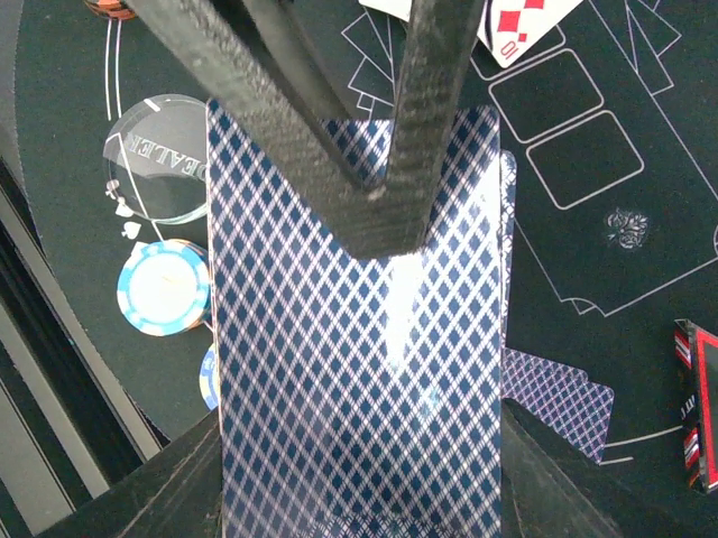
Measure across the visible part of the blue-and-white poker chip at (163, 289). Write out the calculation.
Actual span ≈ 4.0 cm
Endpoints: (163, 241), (163, 335)
Span in the image = 335 - 241 = 94 px
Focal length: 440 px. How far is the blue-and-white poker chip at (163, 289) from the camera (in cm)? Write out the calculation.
Distance = focal length · actual span / span in the image = 440 · 4.0 / 94 = 18.7 cm
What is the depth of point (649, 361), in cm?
18.7
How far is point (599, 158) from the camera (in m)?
0.200
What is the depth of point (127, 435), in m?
0.208
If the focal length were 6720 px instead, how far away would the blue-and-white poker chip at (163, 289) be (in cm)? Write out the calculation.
Distance = focal length · actual span / span in the image = 6720 · 4.0 / 94 = 286.0 cm
